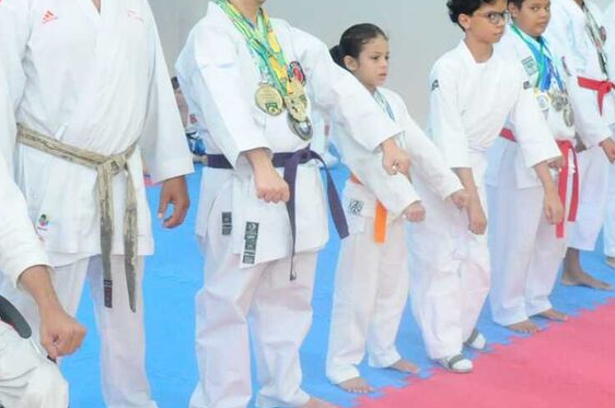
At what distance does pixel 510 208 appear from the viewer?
174 inches

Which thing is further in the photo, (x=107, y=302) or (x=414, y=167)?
(x=414, y=167)

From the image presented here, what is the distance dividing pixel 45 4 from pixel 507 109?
1923 mm

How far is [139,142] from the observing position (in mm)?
3027

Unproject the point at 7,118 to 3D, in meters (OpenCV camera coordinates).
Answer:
(-0.76, -0.22, 2.71)

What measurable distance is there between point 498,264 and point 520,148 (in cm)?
55

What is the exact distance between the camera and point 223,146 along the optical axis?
3069 mm

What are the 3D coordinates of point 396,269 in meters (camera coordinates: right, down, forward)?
(0.32, 0.24, 3.84)

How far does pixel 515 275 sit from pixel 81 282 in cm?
212

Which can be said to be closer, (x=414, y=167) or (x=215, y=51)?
(x=215, y=51)

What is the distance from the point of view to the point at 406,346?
423 centimetres

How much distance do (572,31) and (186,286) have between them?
7.14 ft

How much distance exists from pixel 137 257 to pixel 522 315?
2.06m

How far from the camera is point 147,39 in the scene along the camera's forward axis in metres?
2.93

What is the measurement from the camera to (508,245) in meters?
4.45

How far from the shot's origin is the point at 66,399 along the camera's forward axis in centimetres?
228

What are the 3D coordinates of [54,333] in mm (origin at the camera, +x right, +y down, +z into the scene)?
(-546, 279, 2301)

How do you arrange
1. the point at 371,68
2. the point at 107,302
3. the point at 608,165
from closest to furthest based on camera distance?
the point at 107,302 < the point at 371,68 < the point at 608,165

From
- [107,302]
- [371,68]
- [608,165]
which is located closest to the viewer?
[107,302]

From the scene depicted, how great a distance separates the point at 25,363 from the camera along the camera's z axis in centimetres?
228

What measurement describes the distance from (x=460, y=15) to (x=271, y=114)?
114 centimetres

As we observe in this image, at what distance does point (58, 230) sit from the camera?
2.82 meters
